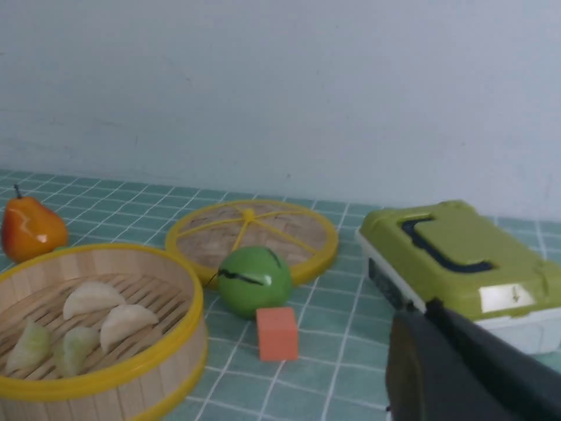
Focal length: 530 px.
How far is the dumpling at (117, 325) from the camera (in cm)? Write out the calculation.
Physical size ≈ 5.1 cm
Edge pixels: (100, 336), (147, 308)
Size in the image = sqrt((147 - 100)^2 + (336 - 308)^2) = 55 px
Depth = focal length * physical size / size in the image = 530 * 5.1 / 55 = 49.1 cm
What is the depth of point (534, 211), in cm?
70.6
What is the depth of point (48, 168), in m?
0.972
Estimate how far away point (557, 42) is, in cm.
61.7
